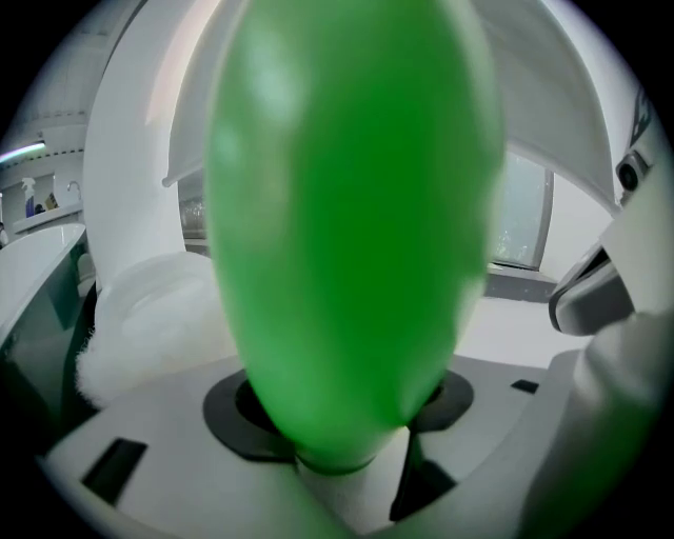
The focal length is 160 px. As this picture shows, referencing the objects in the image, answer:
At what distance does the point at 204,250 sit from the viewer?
1.079ft
